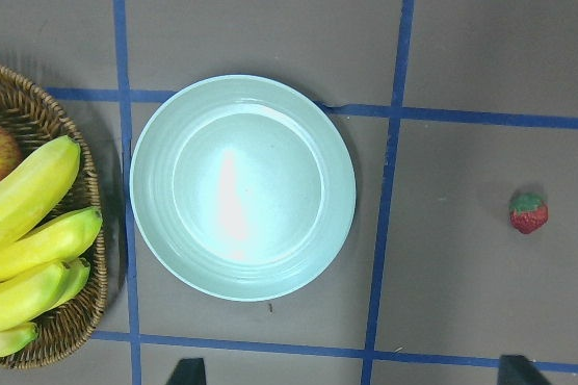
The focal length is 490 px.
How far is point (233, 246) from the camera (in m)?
0.456
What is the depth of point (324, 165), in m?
0.427
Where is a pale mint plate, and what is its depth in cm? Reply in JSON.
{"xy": [243, 186], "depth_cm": 44.1}
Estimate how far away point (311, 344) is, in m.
0.495
